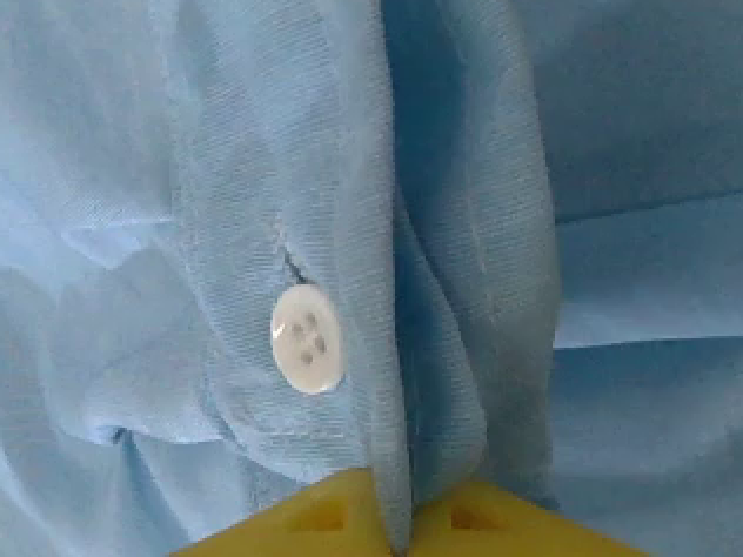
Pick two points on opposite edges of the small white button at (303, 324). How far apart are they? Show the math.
True span ≈ 1.2 cm
Edges: (297, 285), (315, 394)
Apparent span = √((315 − 297)² + (394 − 285)²) = 110 px
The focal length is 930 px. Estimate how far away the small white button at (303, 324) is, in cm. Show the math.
Depth = focal length × true span ÷ apparent span = 930 × 1.2 ÷ 110 = 10.1 cm
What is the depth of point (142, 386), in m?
0.169
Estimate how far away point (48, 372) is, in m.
0.198
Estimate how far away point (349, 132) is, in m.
0.089
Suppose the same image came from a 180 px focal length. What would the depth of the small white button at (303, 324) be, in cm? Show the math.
Depth = focal length × true span ÷ apparent span = 180 × 1.2 ÷ 110 = 2.0 cm
